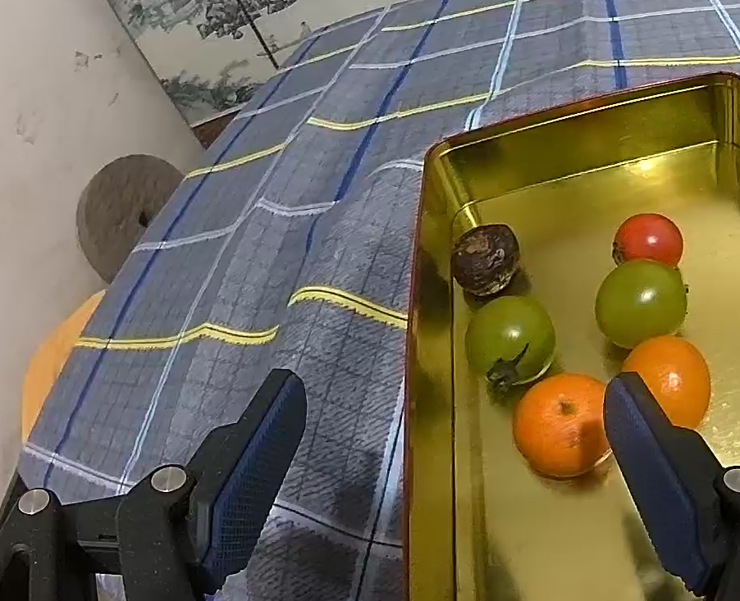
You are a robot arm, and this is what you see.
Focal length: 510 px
Q1. From this vantage point, how far off is point (265,441)? In mm, please. Number only.
A1. 97

Q2. From where the camera stands, is point (40,292) or point (248,334) closer?
A2. point (248,334)

Q3. Please tell me the depth of point (650,568) as seen from the camera. In mm, please. Number only.
A3. 135

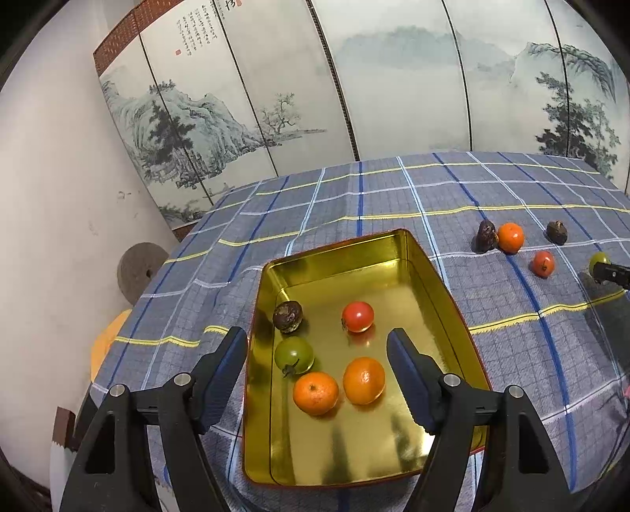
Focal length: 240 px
Q4. From this vantage point, how far off is point (431,255)? In mm, please. Number only.
A4. 285

Q5. From where the camera stands, is point (432,214) or point (228,225) closer?
A5. point (432,214)

Q6. Please tell me the depth of point (407,208) as seen from the camera. In mm, please. Number only.
A6. 381

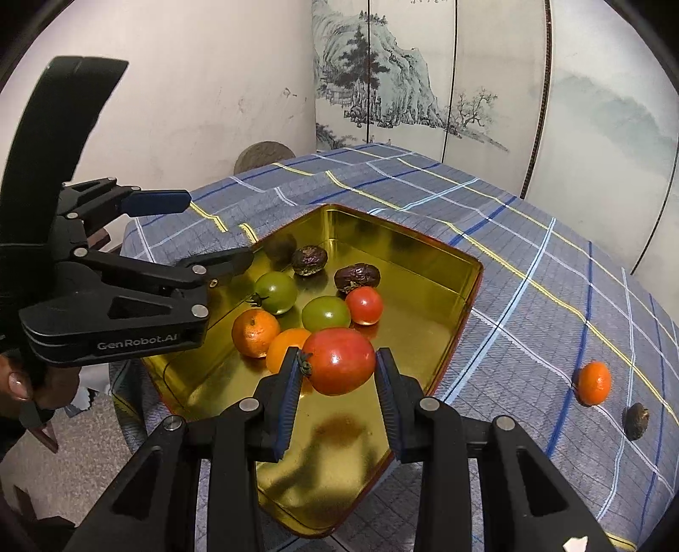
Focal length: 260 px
Q7. From this vantage point, how far off is point (406,354)? In mm, please. Number only.
A7. 196

Q8. From where the camera stands, is point (367,76) or point (499,300) closer?
A8. point (499,300)

Q9. Please tell me the depth of point (394,265) as seen from the camera. In mm, please. Number only.
A9. 269

